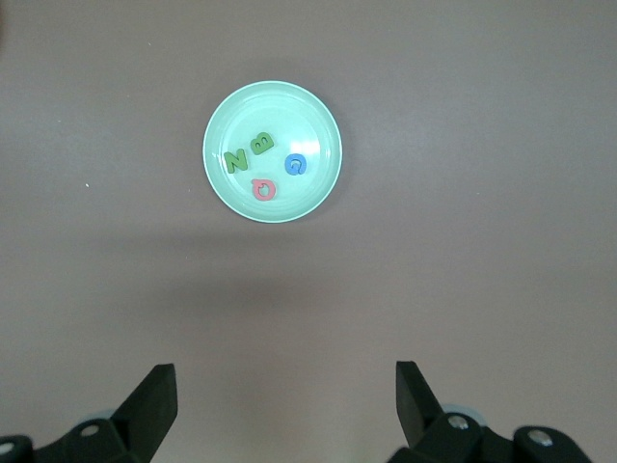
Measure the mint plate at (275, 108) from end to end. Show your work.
True size ≈ 19.8 cm
Edge pixels: (272, 81), (272, 222)
Apparent size = 222 − 81 = 141 px
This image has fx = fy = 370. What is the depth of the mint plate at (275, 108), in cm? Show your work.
Distance from the camera = focal length × true size ÷ apparent size = 370 × 19.8 ÷ 141 = 52.0 cm
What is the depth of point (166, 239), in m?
0.577
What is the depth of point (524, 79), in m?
0.526
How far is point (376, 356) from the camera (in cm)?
59.2
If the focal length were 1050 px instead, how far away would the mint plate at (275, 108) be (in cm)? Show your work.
Distance from the camera = focal length × true size ÷ apparent size = 1050 × 19.8 ÷ 141 = 147.4 cm
